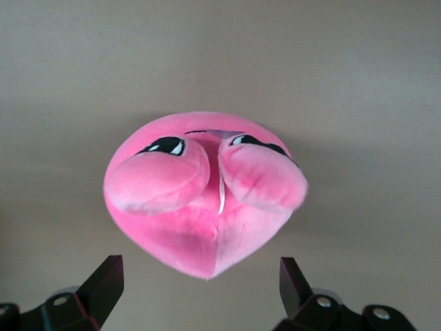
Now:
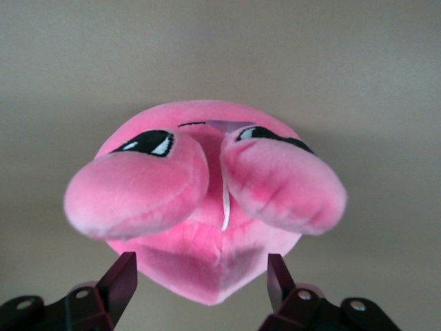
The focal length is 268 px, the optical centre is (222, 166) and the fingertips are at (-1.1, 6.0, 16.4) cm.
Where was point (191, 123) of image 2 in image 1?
[195, 131]
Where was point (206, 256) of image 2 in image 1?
[206, 234]
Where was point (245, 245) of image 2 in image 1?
[236, 226]
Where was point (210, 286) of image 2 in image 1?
[208, 259]
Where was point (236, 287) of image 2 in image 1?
[229, 261]
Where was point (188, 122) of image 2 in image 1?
[192, 130]
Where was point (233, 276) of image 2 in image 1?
[226, 252]
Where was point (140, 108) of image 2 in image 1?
[149, 117]
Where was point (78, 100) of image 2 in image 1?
[94, 109]
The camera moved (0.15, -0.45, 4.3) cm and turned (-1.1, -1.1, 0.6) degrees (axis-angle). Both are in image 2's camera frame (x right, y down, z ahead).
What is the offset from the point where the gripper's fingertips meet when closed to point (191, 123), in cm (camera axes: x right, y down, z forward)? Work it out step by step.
Same point in image 1: (195, 131)
Lens distortion: small
Corrected for the turn = (195, 131) rotated by (1.1, 1.1, -0.6) degrees = (200, 126)
Parallax in x = 200 - 191 = 9 px, too small to triangulate
Estimated depth ≈ 15.6 cm
Right of the camera = (x - centre x) · depth / focal length = (191 - 222) · 15.6 / 268 = -1.8 cm
Down from the camera = (y - centre y) · depth / focal length = (123 - 166) · 15.6 / 268 = -2.5 cm
Offset = (right, down, depth) - fingertips = (-1.8, -2.5, 15.6) - (-1.1, 6.0, 16.4) = (-0.7, -8.5, -0.8) cm
Would the fingertips close on that exact spot? no
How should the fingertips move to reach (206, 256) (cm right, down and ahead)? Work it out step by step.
Same point in image 1: (206, 234)
Lens distortion: small
Corrected for the turn = (206, 234) rotated by (1.1, 1.1, -0.6) degrees = (212, 229)
Parallax in y = 229 - 256 = -27 px
Pixels from centre = 229 - 166 = 63 px
Depth = (focal length · move down - pixels from centre · move ahead) / parallax = (268 · (-0.45) - 63 · 4.3) / (-27) = (-120.6 - 270.9) / (-27) = -391.5 / (-27) = 14.5 cm
Right of the camera = (x - centre x) · depth / focal length = (206 - 222) · 14.5 / 268 = -0.9 cm
Down from the camera = (y - centre y) · depth / focal length = (256 - 166) · 14.5 / 268 = 4.9 cm
Offset = (right, down, depth) - fingertips = (-0.9, 4.9, 14.5) - (-1.1, 6.0, 16.4) = (0.2, -1.1, -1.9) cm
Would the fingertips close on that exact spot? maybe
